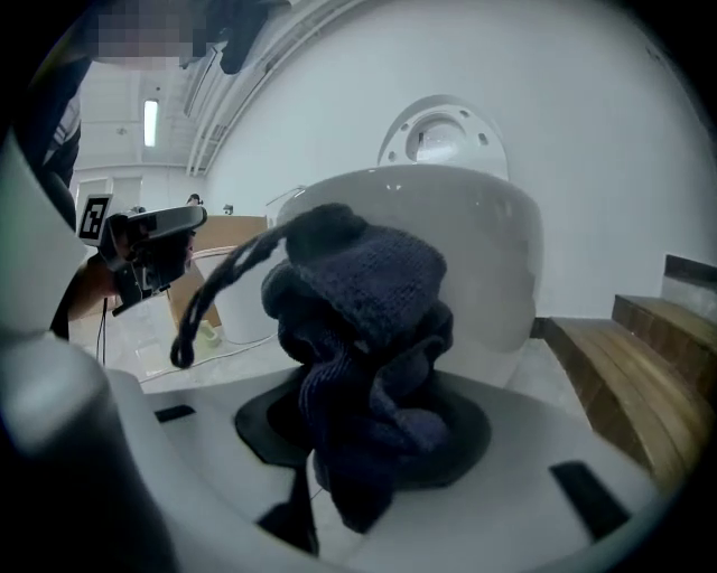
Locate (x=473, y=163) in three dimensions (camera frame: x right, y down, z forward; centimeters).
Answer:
(29.1, -31.5, 35.0)

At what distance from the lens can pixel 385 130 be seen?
0.646 meters

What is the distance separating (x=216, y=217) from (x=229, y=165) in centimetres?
201.2

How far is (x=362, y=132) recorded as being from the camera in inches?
27.96

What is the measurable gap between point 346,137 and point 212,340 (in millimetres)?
1209

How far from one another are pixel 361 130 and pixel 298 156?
52.5 cm

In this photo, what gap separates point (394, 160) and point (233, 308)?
803 millimetres

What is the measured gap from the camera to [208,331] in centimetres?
58.8

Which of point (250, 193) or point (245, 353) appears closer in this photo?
point (245, 353)

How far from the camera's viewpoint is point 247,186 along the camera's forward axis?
1.477 meters

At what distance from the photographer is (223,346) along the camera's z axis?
0.591m

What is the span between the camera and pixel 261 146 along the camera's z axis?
49.03 inches

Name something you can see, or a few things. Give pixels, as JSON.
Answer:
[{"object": "bunched cloth", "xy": [360, 337]}, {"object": "bowl", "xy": [469, 245]}]

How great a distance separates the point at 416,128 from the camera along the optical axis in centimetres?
49.4

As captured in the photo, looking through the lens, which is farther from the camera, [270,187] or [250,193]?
[250,193]

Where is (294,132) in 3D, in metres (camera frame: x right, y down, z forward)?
(-0.525, -1.131, 0.977)

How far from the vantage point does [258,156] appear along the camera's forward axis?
1.291m

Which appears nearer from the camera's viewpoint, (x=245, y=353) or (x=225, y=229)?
(x=245, y=353)
